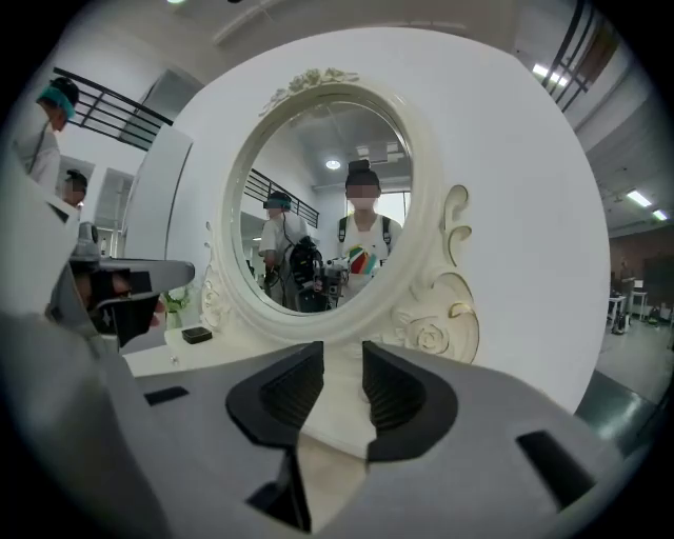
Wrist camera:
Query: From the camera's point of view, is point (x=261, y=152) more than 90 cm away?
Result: nope
